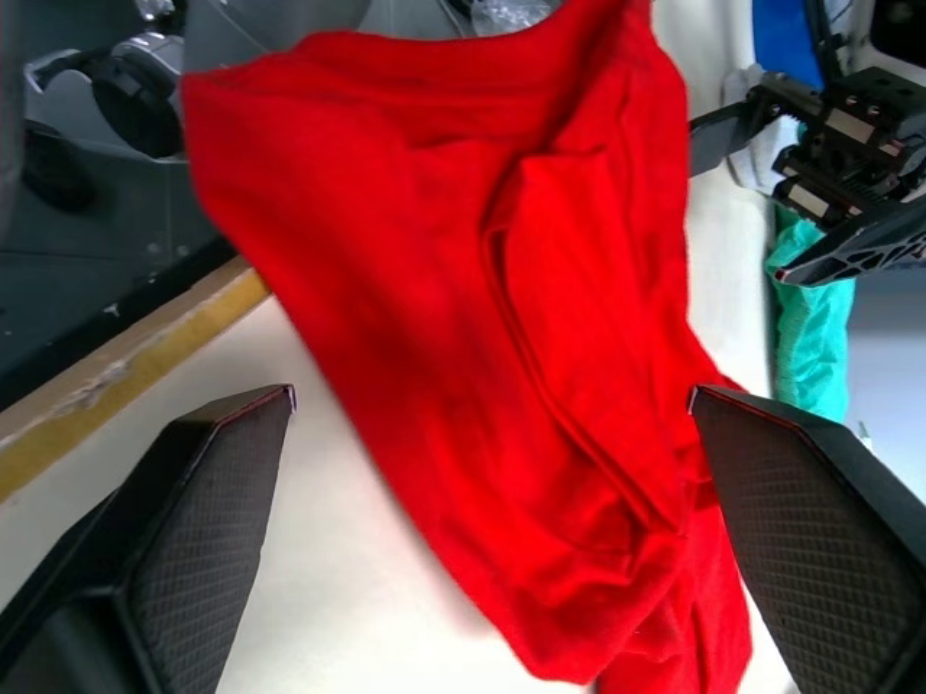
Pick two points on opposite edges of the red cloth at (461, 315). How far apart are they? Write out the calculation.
Physical size ~ 14.6 cm
Edge pixels: (426, 42), (502, 632)
Apparent size = sqrt((502 - 426)**2 + (632 - 42)**2) = 595 px
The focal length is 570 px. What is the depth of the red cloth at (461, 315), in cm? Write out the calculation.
Depth = focal length * physical size / apparent size = 570 * 14.6 / 595 = 14.0 cm
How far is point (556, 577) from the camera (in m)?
0.151
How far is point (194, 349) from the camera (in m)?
0.094
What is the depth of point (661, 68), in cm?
19.2
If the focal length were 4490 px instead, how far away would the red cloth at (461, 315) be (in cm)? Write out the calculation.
Depth = focal length * physical size / apparent size = 4490 * 14.6 / 595 = 110.2 cm
